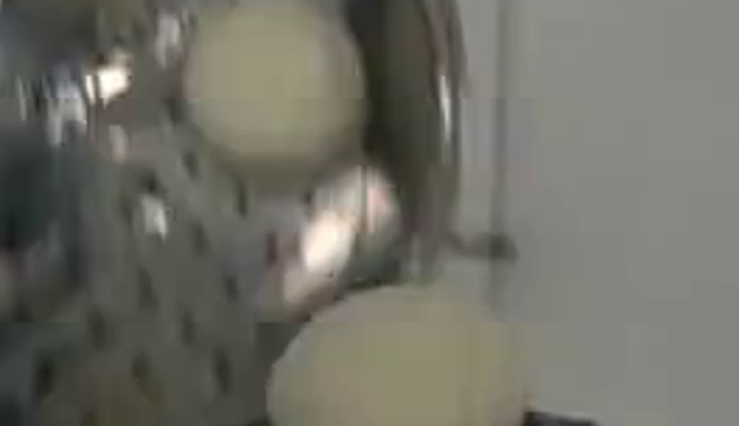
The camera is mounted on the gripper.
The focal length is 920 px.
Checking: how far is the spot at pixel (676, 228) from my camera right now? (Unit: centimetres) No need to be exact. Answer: Approx. 54 centimetres
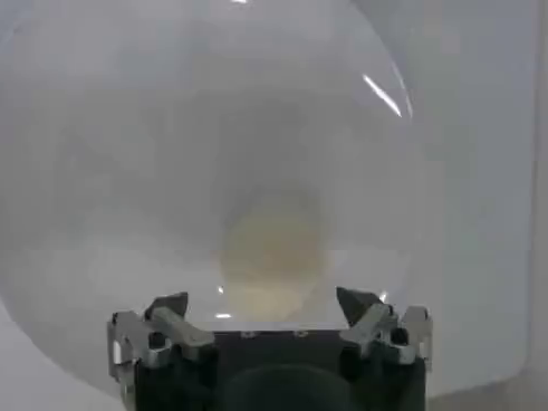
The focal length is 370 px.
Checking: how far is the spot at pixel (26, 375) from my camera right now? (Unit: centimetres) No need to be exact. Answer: Approx. 22 centimetres
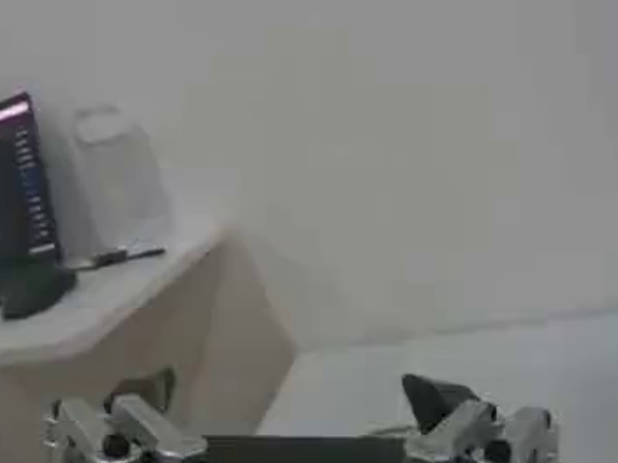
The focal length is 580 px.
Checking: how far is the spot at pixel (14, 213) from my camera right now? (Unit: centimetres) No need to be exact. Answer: Approx. 86 centimetres
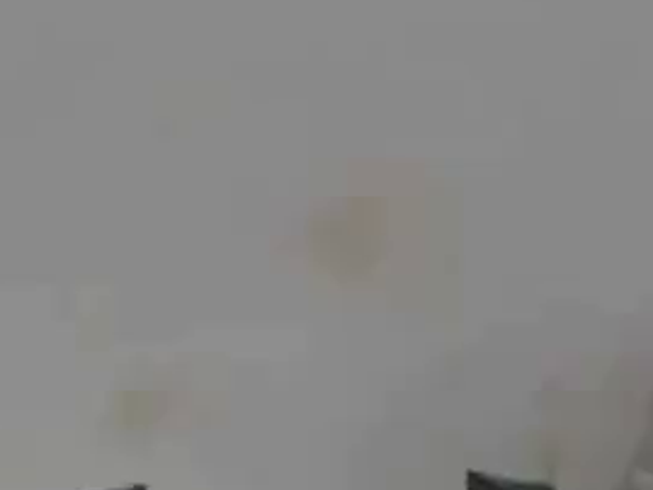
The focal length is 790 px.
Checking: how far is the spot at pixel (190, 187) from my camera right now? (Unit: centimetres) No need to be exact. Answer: Approx. 68 centimetres
